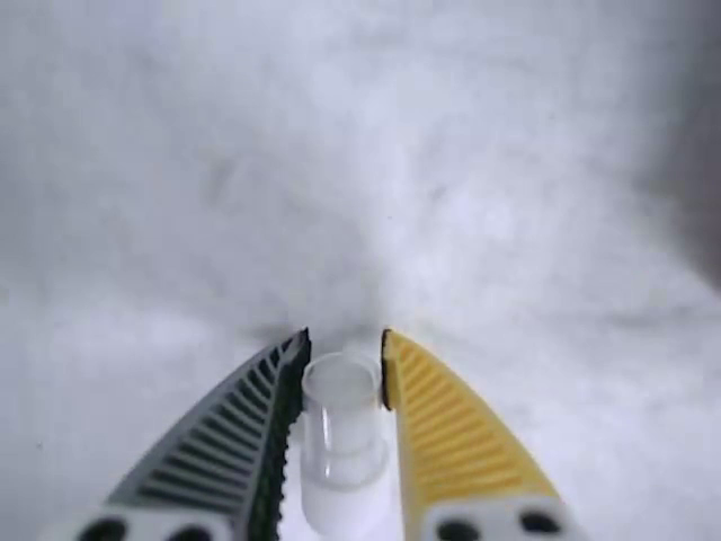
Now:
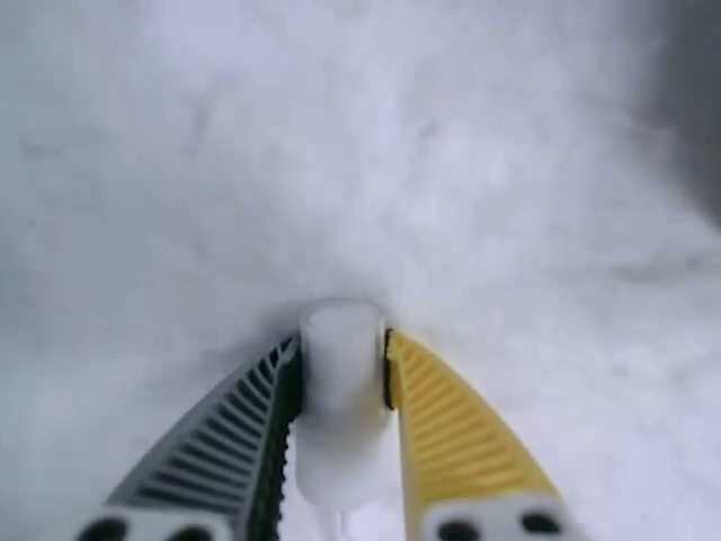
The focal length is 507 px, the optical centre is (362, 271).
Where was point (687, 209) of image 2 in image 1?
[682, 266]
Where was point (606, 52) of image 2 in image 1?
[616, 120]
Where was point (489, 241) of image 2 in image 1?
[491, 289]
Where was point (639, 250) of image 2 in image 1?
[632, 301]
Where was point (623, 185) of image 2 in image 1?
[622, 243]
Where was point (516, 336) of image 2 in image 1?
[512, 370]
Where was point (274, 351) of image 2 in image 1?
on the gripper
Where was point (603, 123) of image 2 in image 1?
[607, 187]
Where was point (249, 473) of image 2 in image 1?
on the gripper
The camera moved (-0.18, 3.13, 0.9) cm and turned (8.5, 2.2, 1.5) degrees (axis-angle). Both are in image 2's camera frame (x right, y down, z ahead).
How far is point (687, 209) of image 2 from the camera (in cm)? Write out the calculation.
Match in image 1: (682, 266)
Lens distortion: small
Corrected for the turn = (682, 266) rotated by (-8.5, -2.2, -1.5) degrees = (659, 333)
Shift in y = 333 - 209 = 124 px
Pixels from centre = 333 - 271 = 62 px
Depth = (focal length × move down - pixels from centre × move ahead) / shift = (507 × 3.13 - 62 × 0.9) / 124 = (1586.91 - 55.8) / 124 = 1531.11 / 124 = 12.3 cm
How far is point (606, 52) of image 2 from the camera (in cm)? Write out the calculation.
Match in image 1: (616, 120)
Lens distortion: small
Corrected for the turn = (616, 120) rotated by (-8.5, -2.2, -1.5) degrees = (581, 195)
Shift in y = 195 - 52 = 143 px
Pixels from centre = 195 - 271 = -76 px
Depth = (focal length × move down - pixels from centre × move ahead) / shift = (507 × 3.13 - (-76) × 0.9) / 143 = (1586.91 - (-68.4)) / 143 = 1655.31 / 143 = 11.6 cm
